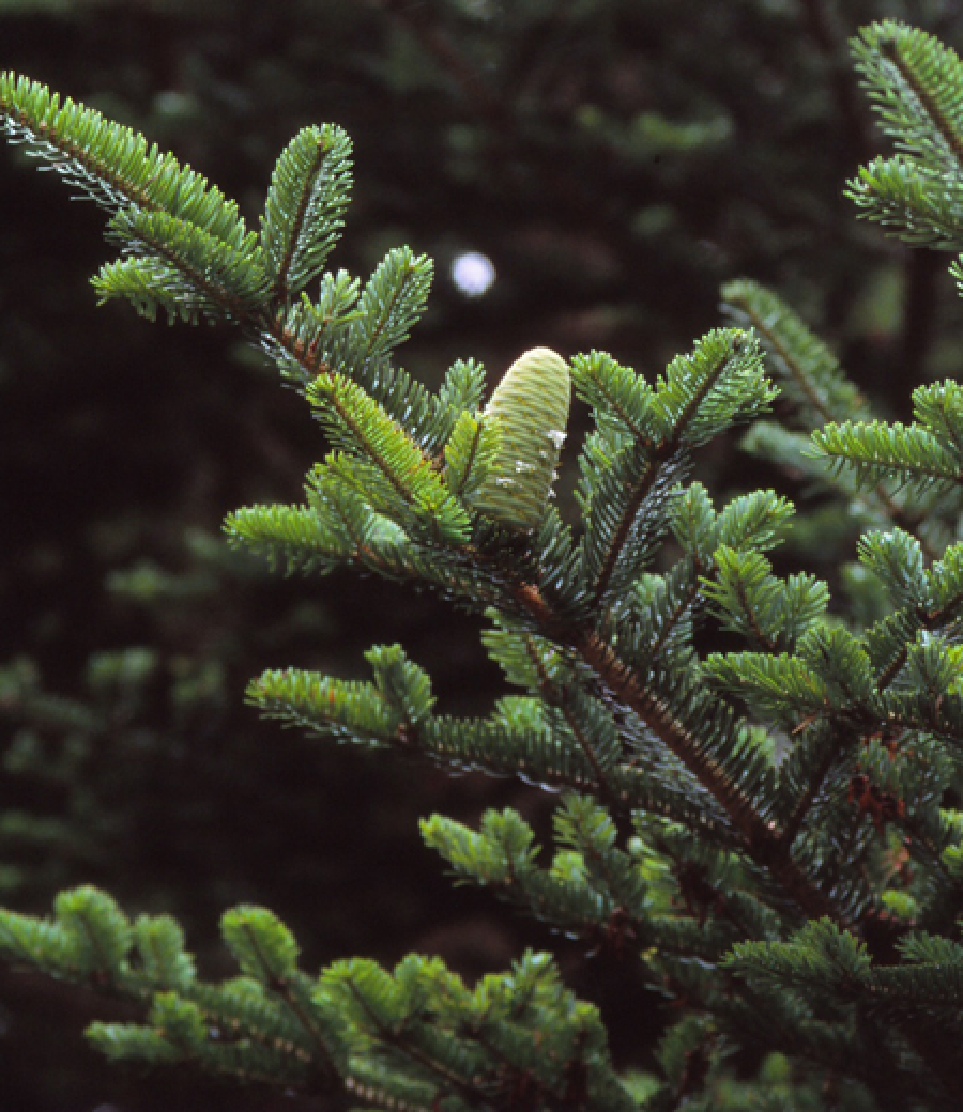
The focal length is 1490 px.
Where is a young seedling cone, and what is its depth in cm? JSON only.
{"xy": [527, 439], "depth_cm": 73.8}
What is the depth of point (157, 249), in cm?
69.1
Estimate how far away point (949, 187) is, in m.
0.797
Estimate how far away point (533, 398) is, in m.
0.748
